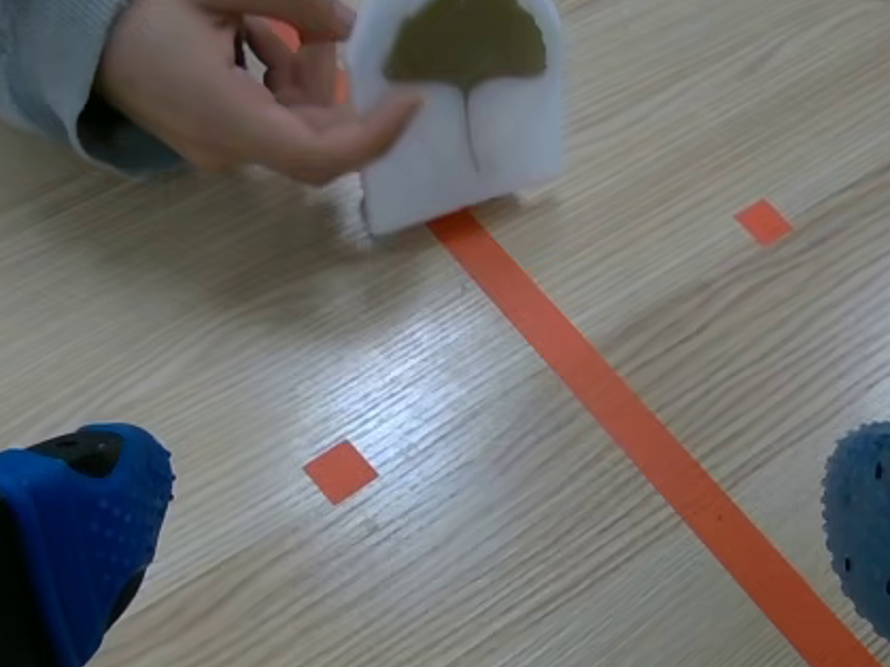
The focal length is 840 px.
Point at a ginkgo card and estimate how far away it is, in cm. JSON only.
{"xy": [455, 26], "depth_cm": 29.1}
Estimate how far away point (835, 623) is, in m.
0.281
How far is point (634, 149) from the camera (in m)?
0.370
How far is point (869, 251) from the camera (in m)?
0.347
